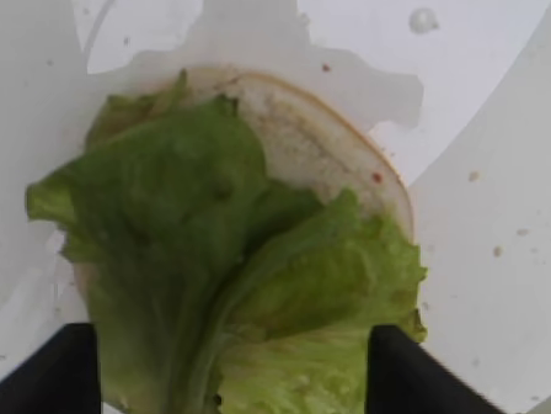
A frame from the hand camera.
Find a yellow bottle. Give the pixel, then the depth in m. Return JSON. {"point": null, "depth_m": null}
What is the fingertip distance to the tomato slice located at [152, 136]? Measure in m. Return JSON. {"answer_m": null}
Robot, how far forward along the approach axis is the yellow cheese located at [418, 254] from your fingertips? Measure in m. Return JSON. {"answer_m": null}
